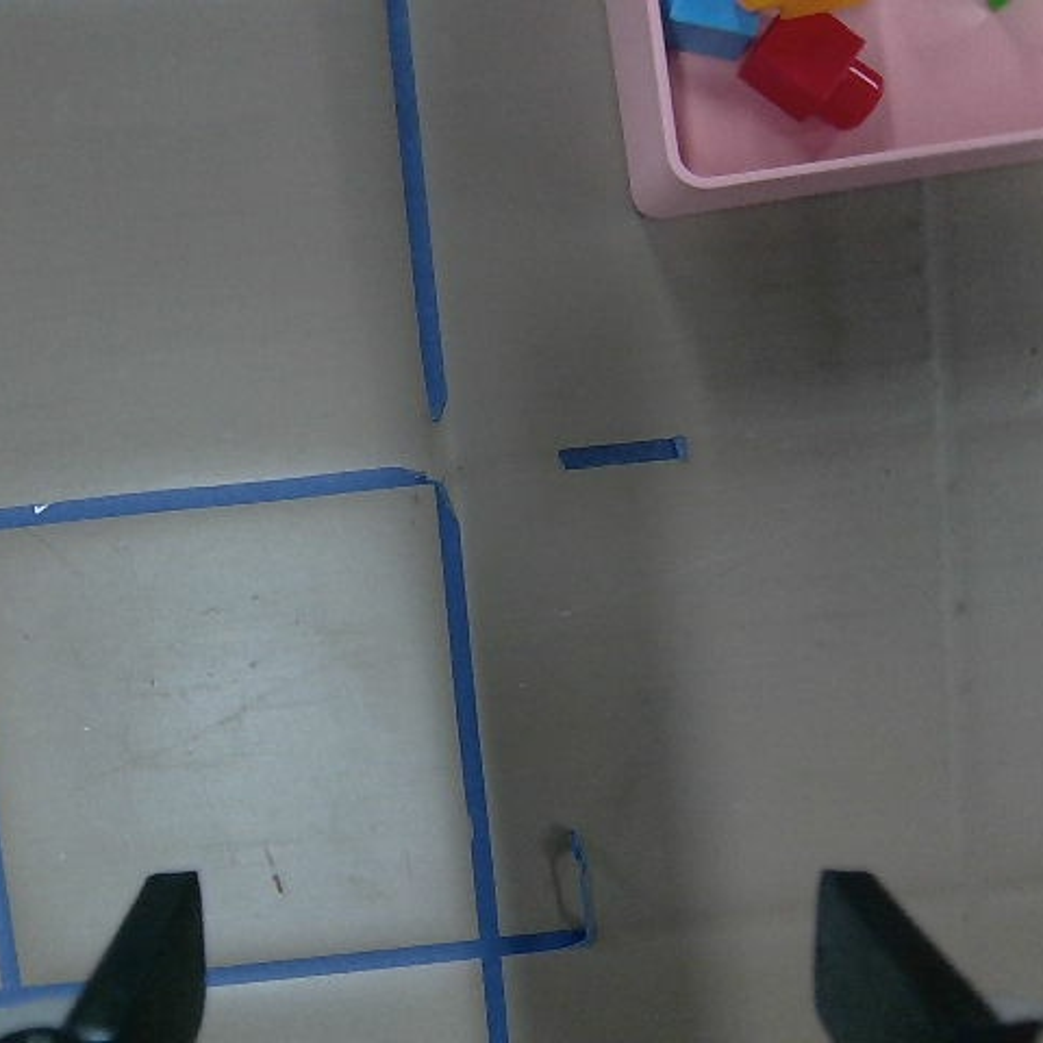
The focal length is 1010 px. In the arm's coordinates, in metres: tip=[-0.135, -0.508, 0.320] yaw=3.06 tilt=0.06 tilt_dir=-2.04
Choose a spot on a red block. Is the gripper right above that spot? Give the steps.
Red block: at (809, 72)
Where the gripper would land: (453, 608)
Error right in the picture ≈ 0.159 m
Error up in the picture ≈ 0.237 m
Picture right, in the arm's axes = (cos(yaw), sin(yaw)) = (cos(3.06), sin(3.06)) = (-0.997, 0.082)
Picture up, in the arm's axes = (-sin(yaw), cos(yaw)) = (-0.082, -0.997)
Move = error right × picture right + error up × picture up = 0.159 × (-0.997, 0.082) + 0.237 × (-0.082, -0.997) = (-0.178, -0.223) m
Goal = tip + move = (-0.135, -0.508) + (-0.178, -0.223) = (-0.313, -0.731) m
Distance to move = √((-0.178)² + (-0.223)²) = 0.285 m
Lined up (within 0.02 m)? 0.285 ≥ 0.02, so no
